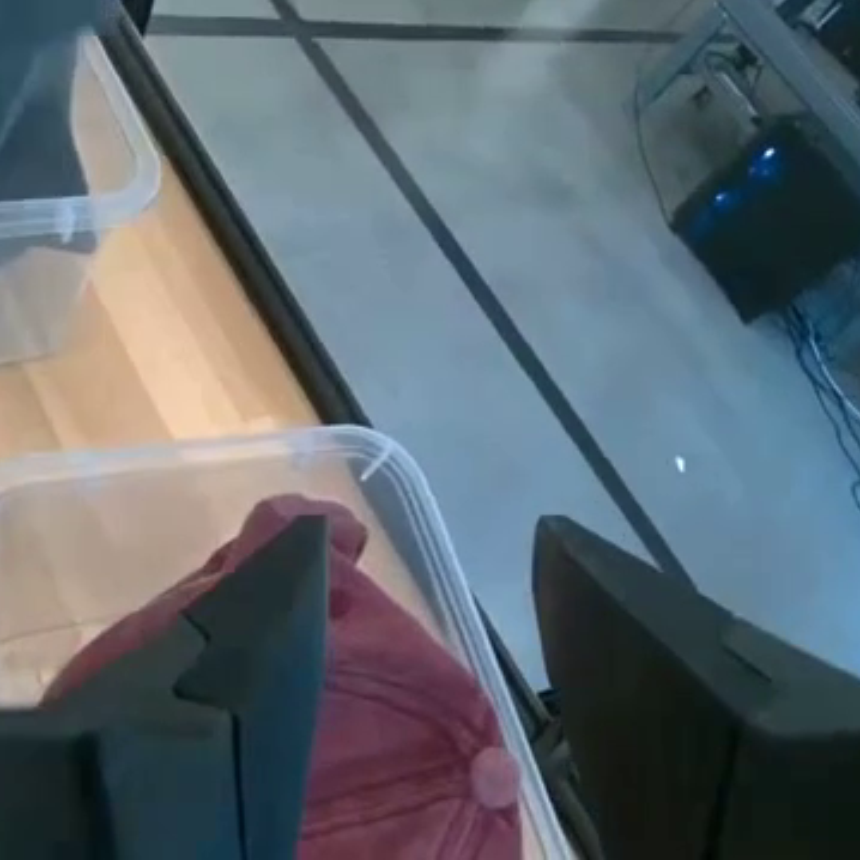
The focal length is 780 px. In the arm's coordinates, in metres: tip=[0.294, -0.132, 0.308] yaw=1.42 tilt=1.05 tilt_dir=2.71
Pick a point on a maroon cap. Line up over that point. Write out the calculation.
Maroon cap: at (413, 772)
Where the gripper would land: (76, 847)
Gap right in the picture: about 0.072 m
Gap up in the picture: about 0.005 m
Picture right, in the arm's axes = (cos(yaw), sin(yaw)) = (cos(1.42), sin(1.42)) = (0.150, 0.989)
Picture up, in the arm's axes = (-sin(yaw), cos(yaw)) = (-0.989, 0.150)
Move = gap right * picture right + gap up * picture up = 0.072 * (0.150, 0.989) + 0.005 * (-0.989, 0.150) = (0.006, 0.072) m
New position = tip + move = (0.294, -0.132) + (0.006, 0.072) = (0.300, -0.060) m
Length of the move = sqrt(0.006^2 + 0.072^2) = 0.072 m
Lined up before the move (within 0.02 m)? 0.072 >= 0.02, so no
